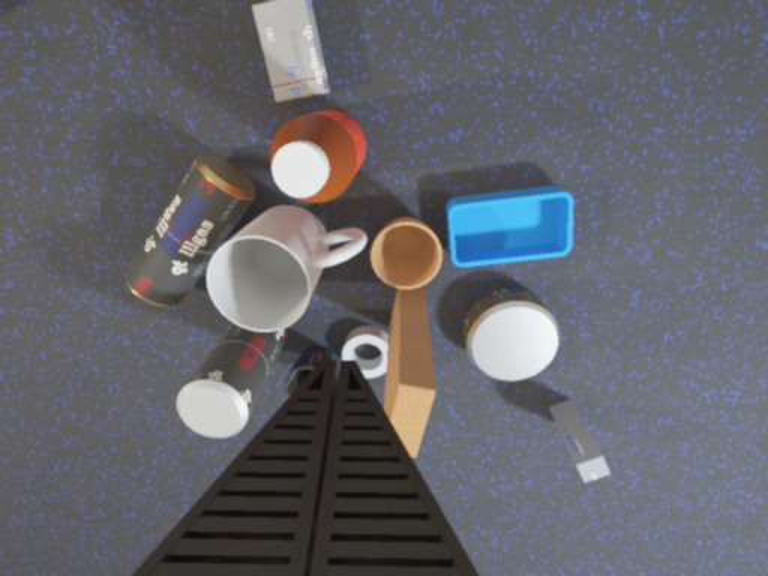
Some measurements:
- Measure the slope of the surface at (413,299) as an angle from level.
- about 90°
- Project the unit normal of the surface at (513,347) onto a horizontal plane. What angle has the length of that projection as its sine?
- about 0°
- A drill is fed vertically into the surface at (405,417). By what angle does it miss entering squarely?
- about 0°
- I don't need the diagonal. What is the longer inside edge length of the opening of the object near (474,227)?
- about 0.093m
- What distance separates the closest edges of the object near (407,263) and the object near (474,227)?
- about 0.011m
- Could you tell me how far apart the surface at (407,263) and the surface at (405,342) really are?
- about 0.114m
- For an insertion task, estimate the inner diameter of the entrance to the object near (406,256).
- about 0.054m
